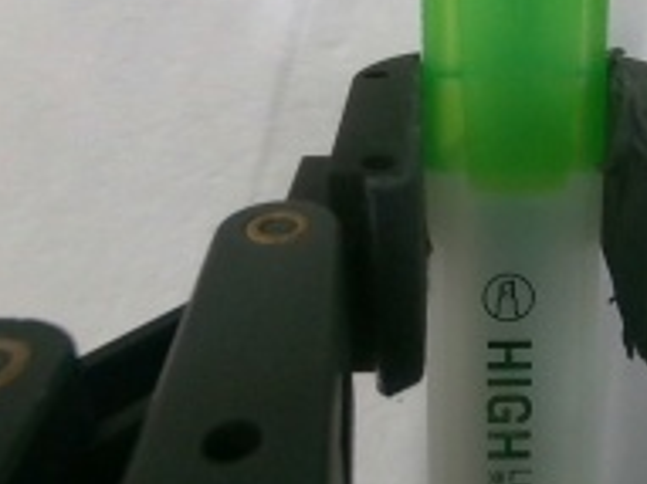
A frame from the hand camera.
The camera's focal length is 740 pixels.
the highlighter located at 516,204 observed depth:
3.7 in.
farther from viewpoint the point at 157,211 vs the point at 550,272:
The point at 157,211.
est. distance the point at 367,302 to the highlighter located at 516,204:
1.0 in.
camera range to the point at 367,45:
5.5 in.
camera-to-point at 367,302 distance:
3.3 in.
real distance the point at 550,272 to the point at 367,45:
2.6 in.
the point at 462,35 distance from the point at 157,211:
3.3 in.
